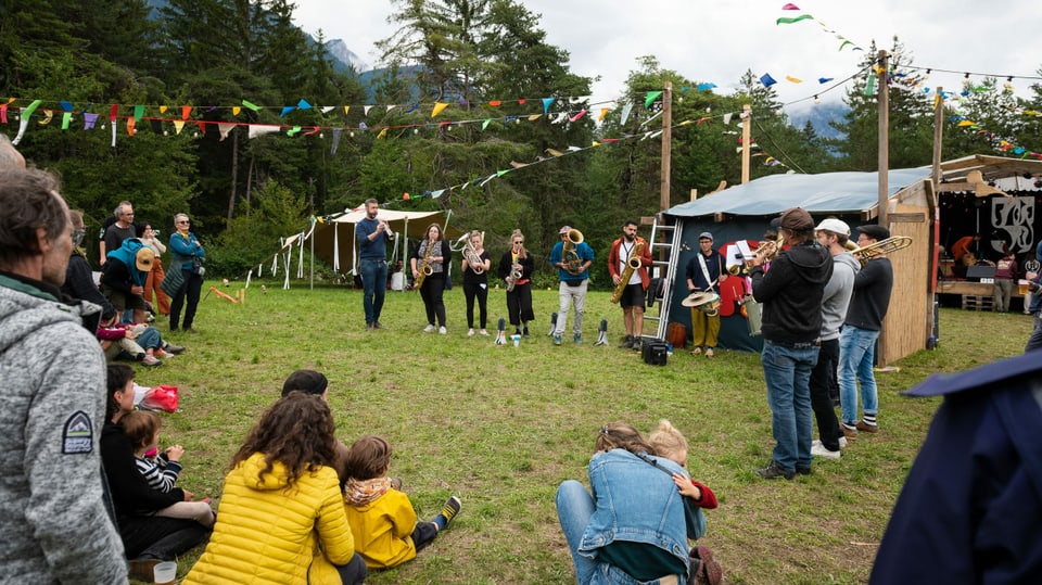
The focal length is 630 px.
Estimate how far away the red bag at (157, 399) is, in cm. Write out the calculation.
Opposite edges: (142, 399), (179, 399)
True size ≈ 30.1 cm
Size in the image = 179 - 142 = 37 px
Depth = focal length × true size / size in the image = 630 × 30.1 / 37 = 512.5 cm
